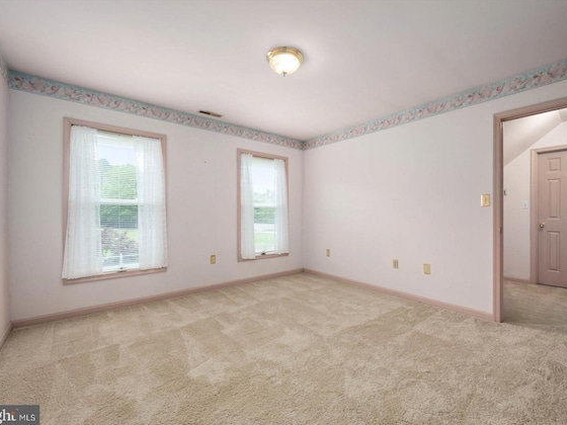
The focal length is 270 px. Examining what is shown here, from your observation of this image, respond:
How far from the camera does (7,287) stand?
263 cm

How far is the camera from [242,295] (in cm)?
369

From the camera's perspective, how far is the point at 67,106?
9.76 ft

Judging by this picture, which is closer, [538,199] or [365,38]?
[365,38]

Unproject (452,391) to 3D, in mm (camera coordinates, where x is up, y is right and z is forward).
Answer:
(-1115, 1054, 1676)

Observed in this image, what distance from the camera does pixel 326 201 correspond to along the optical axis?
184 inches

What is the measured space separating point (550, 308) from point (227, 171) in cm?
440

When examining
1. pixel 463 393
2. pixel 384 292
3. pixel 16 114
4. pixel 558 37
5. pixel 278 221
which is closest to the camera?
pixel 463 393

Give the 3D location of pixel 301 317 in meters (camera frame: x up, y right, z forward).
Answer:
(-1.12, 0.19, 2.93)

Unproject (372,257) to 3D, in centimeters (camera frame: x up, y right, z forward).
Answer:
(-66, 130, 396)

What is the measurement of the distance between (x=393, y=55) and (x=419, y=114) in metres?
1.34

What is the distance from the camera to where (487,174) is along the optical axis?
281 cm

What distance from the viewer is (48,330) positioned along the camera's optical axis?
105 inches

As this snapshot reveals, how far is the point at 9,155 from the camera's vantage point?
2689mm

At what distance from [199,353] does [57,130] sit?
2.68 meters

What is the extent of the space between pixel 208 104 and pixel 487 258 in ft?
12.0

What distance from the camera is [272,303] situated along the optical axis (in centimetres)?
339

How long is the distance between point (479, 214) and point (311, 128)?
2.61 metres

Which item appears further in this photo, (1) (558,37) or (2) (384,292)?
(2) (384,292)

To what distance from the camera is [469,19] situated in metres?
1.86

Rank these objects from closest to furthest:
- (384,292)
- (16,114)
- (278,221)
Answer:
(16,114), (384,292), (278,221)

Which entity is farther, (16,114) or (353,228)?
(353,228)

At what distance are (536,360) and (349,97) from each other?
9.71 feet
